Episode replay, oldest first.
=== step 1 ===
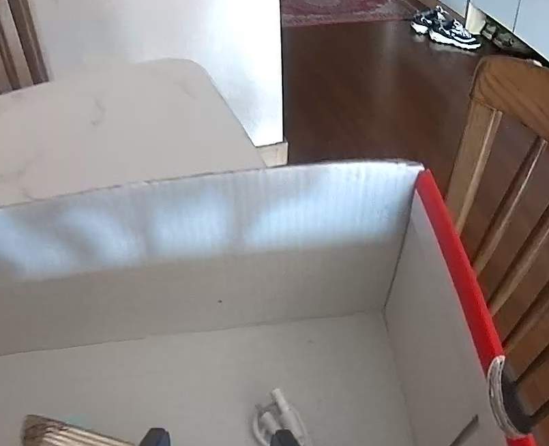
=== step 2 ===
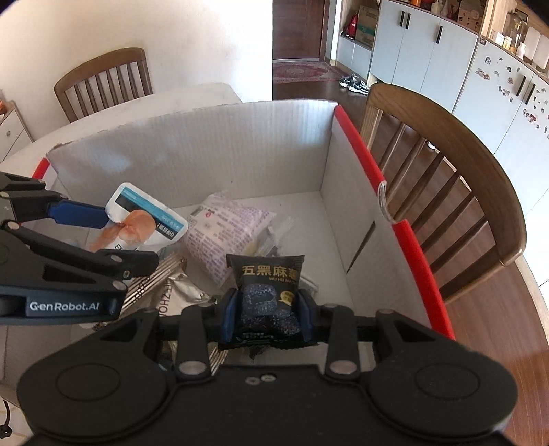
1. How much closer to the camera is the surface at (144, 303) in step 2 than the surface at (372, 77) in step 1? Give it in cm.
179 centimeters.
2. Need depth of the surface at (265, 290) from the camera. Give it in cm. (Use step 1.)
26 centimeters.
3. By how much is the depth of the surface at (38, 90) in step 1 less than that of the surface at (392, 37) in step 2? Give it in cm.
91 centimeters.
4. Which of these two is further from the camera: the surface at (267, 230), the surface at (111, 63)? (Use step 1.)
The surface at (111, 63).
